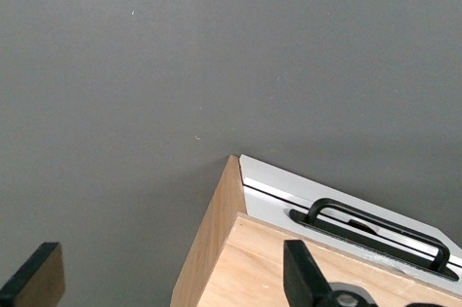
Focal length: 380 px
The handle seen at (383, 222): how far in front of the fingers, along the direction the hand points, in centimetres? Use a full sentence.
For the fingertips to be even with the handle seen at (383, 222), the arm must advance 24.6 cm.
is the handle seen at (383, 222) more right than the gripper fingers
yes
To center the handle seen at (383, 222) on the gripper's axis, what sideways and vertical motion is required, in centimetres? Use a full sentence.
The sideways and vertical offset from the gripper's axis to the handle seen at (383, 222) is 21.4 cm to the right and 7.0 cm down.
